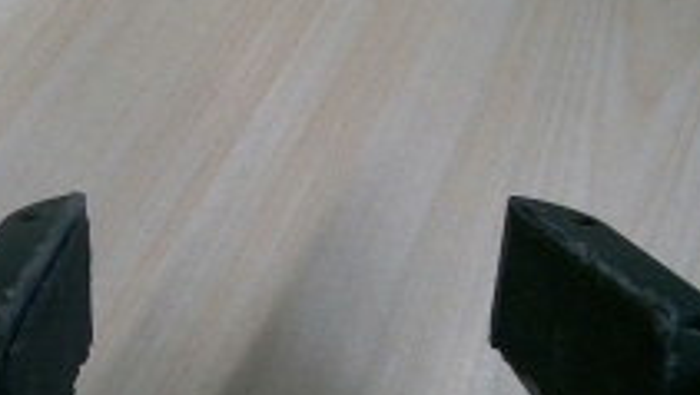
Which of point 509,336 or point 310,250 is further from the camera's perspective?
point 310,250

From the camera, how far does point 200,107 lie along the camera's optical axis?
0.479ft

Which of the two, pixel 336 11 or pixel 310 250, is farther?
pixel 336 11

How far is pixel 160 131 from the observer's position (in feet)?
0.463

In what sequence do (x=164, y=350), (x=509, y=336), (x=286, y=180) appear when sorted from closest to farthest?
(x=509, y=336) < (x=164, y=350) < (x=286, y=180)

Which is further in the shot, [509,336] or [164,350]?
[164,350]

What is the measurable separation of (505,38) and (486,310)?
0.068 metres

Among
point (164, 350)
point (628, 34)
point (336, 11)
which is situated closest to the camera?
point (164, 350)

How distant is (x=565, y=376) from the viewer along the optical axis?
0.089 m

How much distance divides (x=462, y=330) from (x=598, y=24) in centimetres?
9.0

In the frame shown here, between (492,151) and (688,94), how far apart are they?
0.058 metres

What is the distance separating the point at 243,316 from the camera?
0.434 ft

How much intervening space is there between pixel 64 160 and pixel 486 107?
93 mm

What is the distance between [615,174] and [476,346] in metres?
0.056

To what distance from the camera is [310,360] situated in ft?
0.437

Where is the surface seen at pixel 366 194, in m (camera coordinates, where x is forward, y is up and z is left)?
(0.150, 0.001, -0.003)

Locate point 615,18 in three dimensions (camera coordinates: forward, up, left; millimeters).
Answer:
(193, 45, -65)

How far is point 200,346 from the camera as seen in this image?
5.02 inches

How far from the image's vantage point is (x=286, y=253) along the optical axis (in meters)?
0.140

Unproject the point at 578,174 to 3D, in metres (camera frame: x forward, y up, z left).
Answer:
(0.170, 0.005, -0.049)

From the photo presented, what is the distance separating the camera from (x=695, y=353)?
7.3cm

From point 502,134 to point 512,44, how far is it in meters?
0.025

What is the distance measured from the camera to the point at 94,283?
0.411ft
